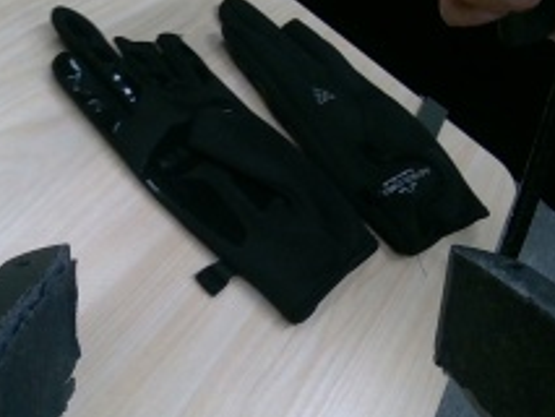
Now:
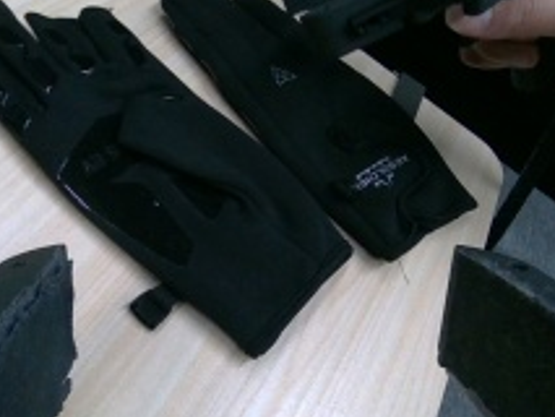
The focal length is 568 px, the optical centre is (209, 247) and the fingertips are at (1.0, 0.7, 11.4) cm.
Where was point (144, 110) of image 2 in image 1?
[208, 120]
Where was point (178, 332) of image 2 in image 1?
[234, 299]
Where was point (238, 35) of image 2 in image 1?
[286, 59]
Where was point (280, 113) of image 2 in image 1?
[320, 127]
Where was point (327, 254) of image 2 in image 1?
[357, 245]
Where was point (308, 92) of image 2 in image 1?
[345, 111]
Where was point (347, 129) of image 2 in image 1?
[377, 143]
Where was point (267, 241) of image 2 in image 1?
[307, 231]
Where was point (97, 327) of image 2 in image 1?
[170, 291]
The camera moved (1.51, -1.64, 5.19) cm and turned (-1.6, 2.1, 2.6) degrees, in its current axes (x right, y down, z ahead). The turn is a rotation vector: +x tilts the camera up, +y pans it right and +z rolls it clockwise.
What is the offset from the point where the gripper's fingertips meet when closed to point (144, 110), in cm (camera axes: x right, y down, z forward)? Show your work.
Match in image 1: (208, 120)
Lens distortion: small
Corrected for the turn = (208, 120) rotated by (1.6, -2.1, -2.6) degrees = (181, 104)
Disparity in x = 181 - 144 = 37 px
Pixels from centre = 181 - 209 = -28 px
Depth = (focal length × move right - pixels from centre × move ahead) / disparity = (568 × 1.51 - (-28) × 5.19) / 37 = (857.68 - (-145.32)) / 37 = 1003 / 37 = 27.1 cm
Right of the camera = (x - centre x) × depth / focal length = (144 - 209) × 27.1 / 568 = -3.1 cm
Down from the camera = (y - centre y) × depth / focal length = (110 - 247) × 27.1 / 568 = -6.5 cm
Offset = (right, down, depth) - fingertips = (-3.1, -6.5, 27.1) - (1.0, 0.7, 11.4) = (-4.1, -7.2, 15.7) cm
Would the fingertips close on that exact spot? no
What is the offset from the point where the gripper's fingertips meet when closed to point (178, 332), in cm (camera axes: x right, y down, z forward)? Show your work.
Match in image 1: (234, 299)
Lens distortion: small
Corrected for the turn = (234, 299) rotated by (1.6, -2.1, -2.6) degrees = (215, 282)
Disparity in y = 282 - 332 = -50 px
Pixels from centre = 282 - 247 = 35 px
Depth = (focal length × move down - pixels from centre × move ahead) / disparity = (568 × (-1.64) - 35 × 5.19) / (-50) = (-931.52 - 181.65) / (-50) = -1113.17 / (-50) = 22.3 cm
Right of the camera = (x - centre x) × depth / focal length = (178 - 209) × 22.3 / 568 = -1.2 cm
Down from the camera = (y - centre y) × depth / focal length = (332 - 247) × 22.3 / 568 = 3.3 cm
Offset = (right, down, depth) - fingertips = (-1.2, 3.3, 22.3) - (1.0, 0.7, 11.4) = (-2.2, 2.6, 10.9) cm
Would the fingertips close on that exact spot? no
